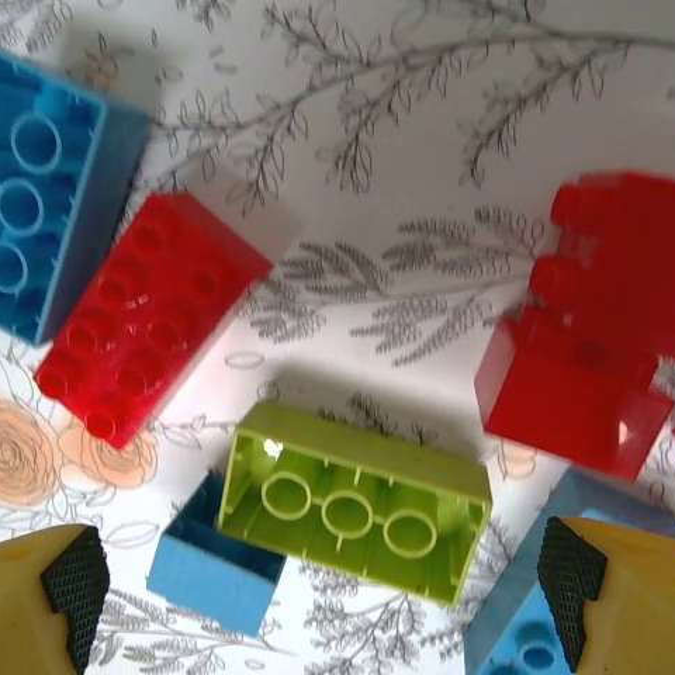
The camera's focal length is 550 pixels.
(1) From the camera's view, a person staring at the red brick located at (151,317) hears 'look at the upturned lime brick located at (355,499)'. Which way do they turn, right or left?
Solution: right
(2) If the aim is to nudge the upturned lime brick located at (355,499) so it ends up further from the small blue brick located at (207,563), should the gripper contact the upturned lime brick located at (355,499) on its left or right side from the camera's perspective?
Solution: left
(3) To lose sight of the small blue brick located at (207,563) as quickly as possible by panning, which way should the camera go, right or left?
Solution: right
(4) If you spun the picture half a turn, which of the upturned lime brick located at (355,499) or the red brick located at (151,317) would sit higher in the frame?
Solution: the upturned lime brick
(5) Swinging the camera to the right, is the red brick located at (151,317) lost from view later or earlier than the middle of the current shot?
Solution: earlier
